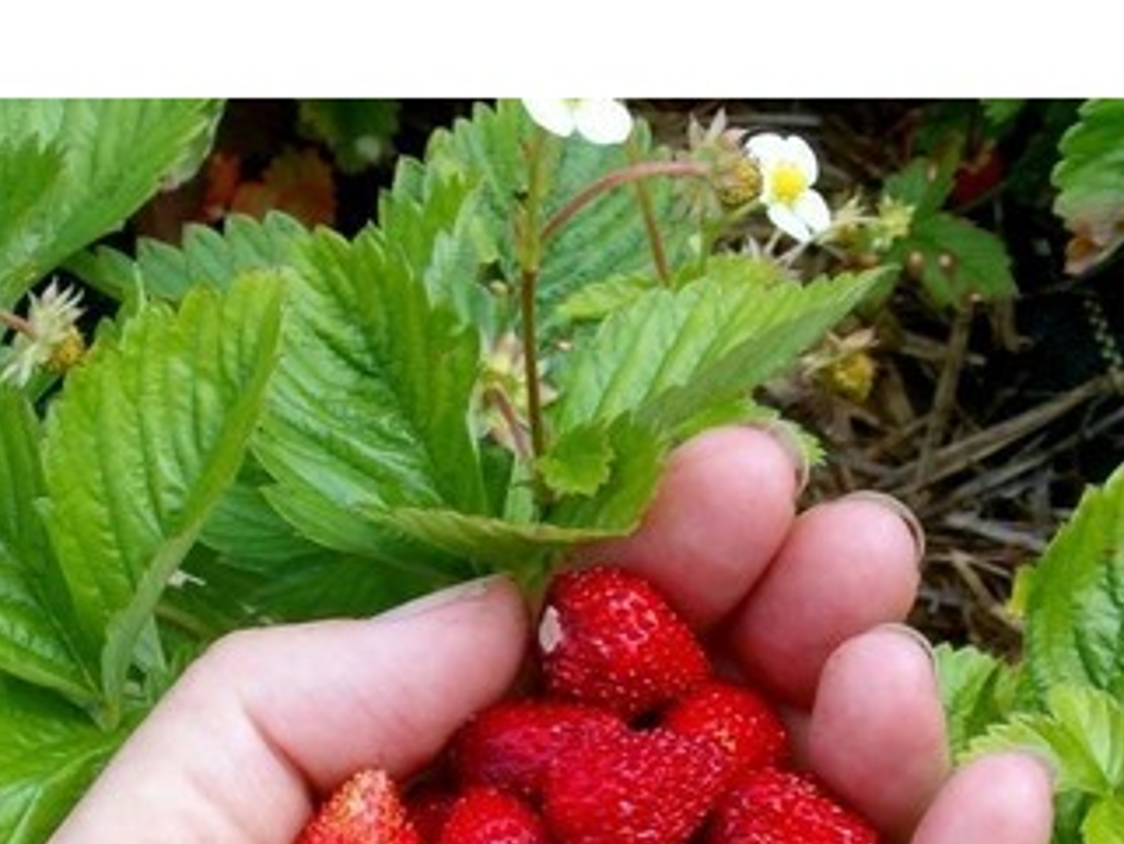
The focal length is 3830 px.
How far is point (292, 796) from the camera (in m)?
0.49
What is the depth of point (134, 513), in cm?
47.6
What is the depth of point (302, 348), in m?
0.49
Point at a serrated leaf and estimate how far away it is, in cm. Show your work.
Location: (152, 450)
Opposite edges: (103, 681), (243, 278)
Span in the image = √((243 − 103)² + (681 − 278)²) = 427 px
Real span ≈ 5.3 cm
Depth = focal length × real span ÷ span in the image = 3830 × 5.3 ÷ 427 = 47.5 cm
